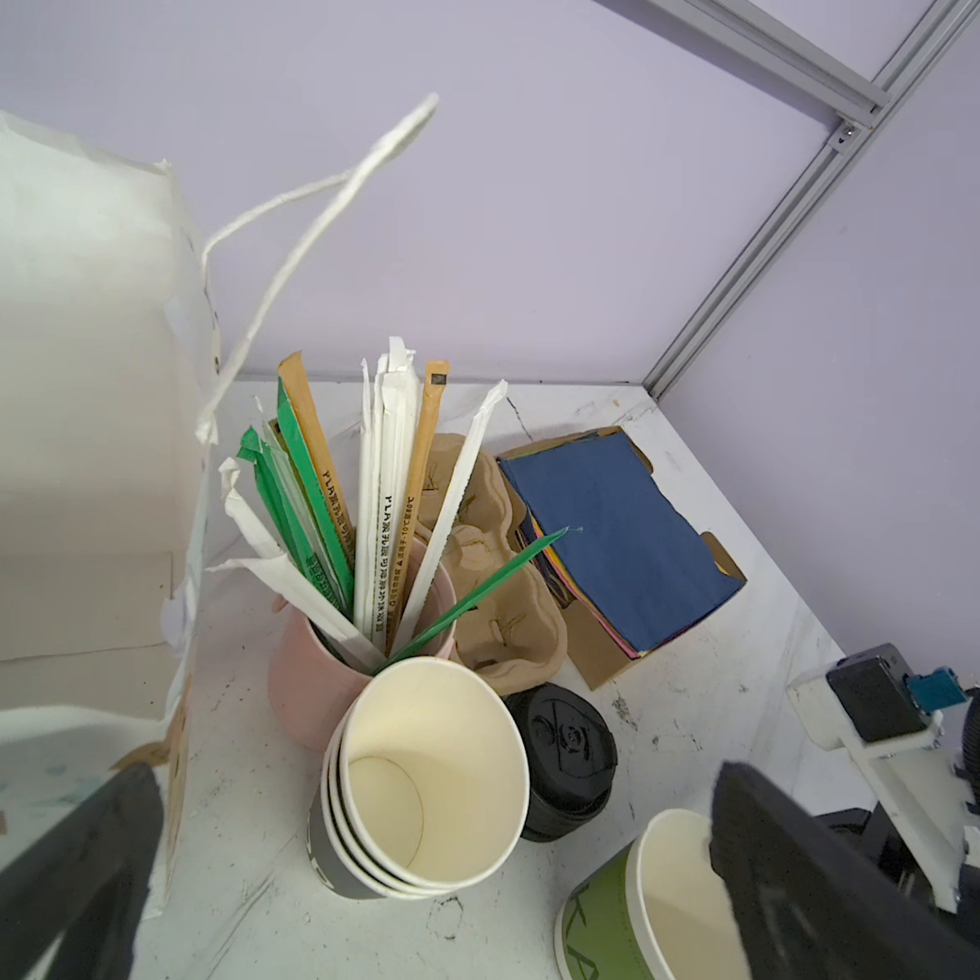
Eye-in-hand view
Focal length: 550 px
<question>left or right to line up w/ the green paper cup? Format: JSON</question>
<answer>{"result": "right"}</answer>
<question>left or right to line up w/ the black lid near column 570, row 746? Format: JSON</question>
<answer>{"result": "right"}</answer>
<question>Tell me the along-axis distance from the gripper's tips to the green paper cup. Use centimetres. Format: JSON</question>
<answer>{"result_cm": 8.4}</answer>
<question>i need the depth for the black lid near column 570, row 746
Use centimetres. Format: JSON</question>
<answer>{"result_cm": 37.5}</answer>
